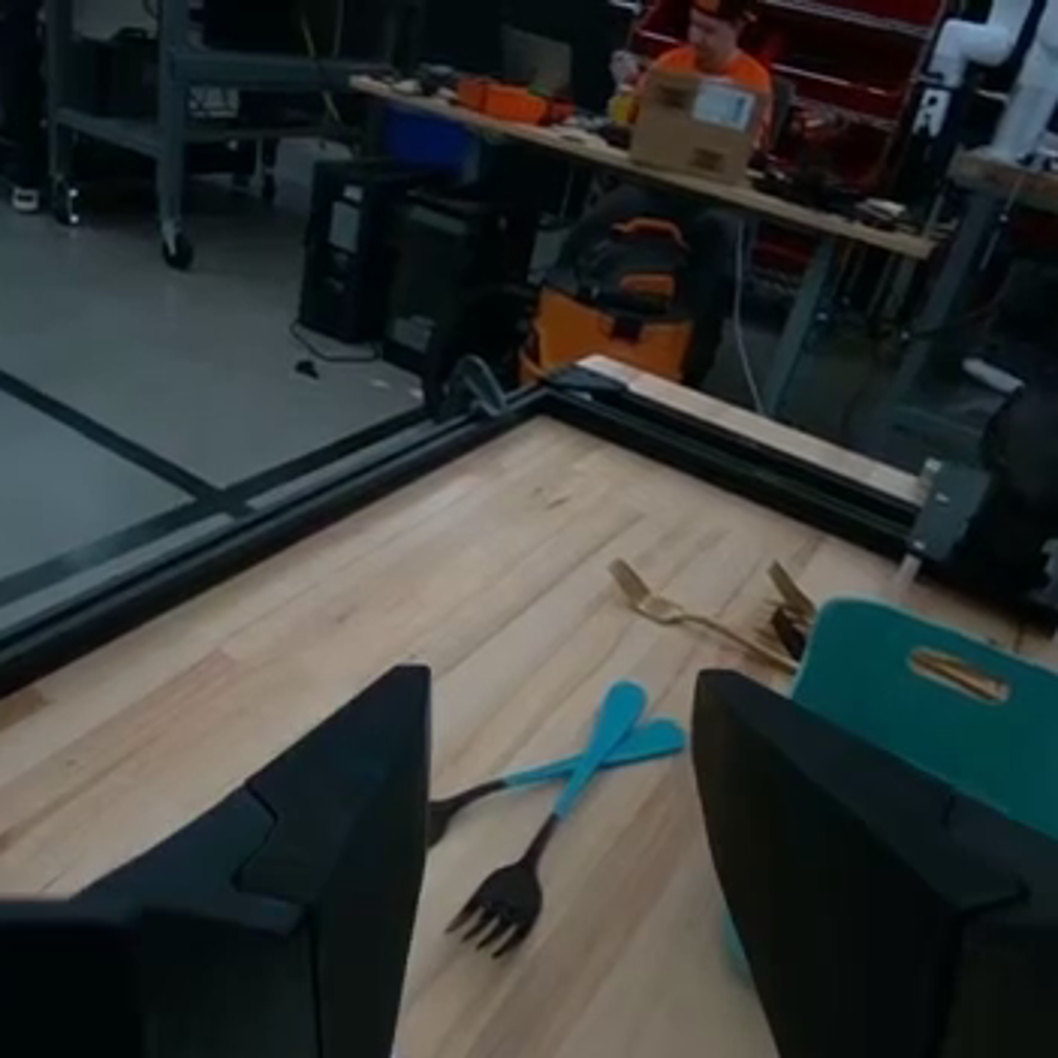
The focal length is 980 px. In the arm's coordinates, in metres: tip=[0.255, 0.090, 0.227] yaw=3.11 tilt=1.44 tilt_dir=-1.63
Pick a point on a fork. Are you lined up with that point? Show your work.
Fork: at (501, 908)
Where the gripper would land, going straight down: below the picture
Gap right in the picture ≈ 0.047 m
Gap up in the picture ≈ 0.184 m
Picture right, in the arm's axes = (cos(yaw), sin(yaw)) = (cos(3.11), sin(3.11)) = (-1.000, 0.032)
Picture up, in the arm's axes = (-sin(yaw), cos(yaw)) = (-0.032, -1.000)
Move = gap right * picture right + gap up * picture up = 0.047 * (-1.000, 0.032) + 0.184 * (-0.032, -1.000) = (-0.053, -0.182) m
New position = tip + move = (0.255, 0.090) + (-0.053, -0.182) = (0.202, -0.092) m
Length of the move = sqrt((-0.053)^2 + (-0.182)^2) = 0.190 m
Lined up (within 0.02 m)? 0.190 >= 0.02, so no
